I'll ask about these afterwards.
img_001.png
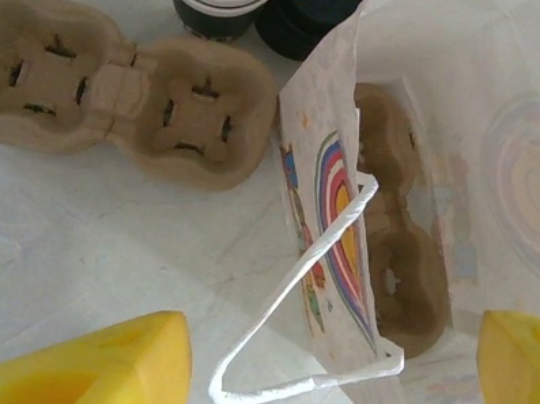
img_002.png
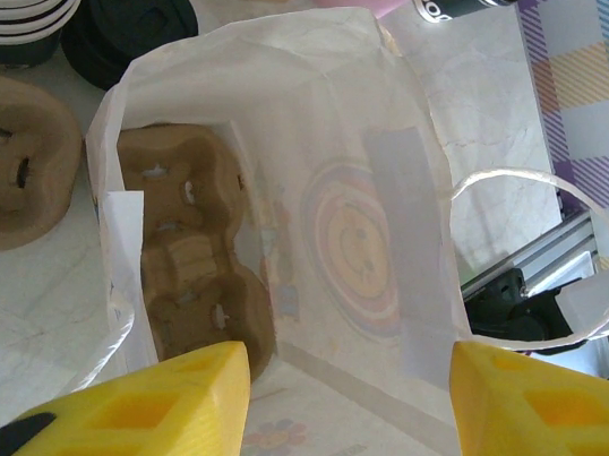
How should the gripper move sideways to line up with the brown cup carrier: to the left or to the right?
left
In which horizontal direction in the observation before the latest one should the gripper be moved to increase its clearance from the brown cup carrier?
right
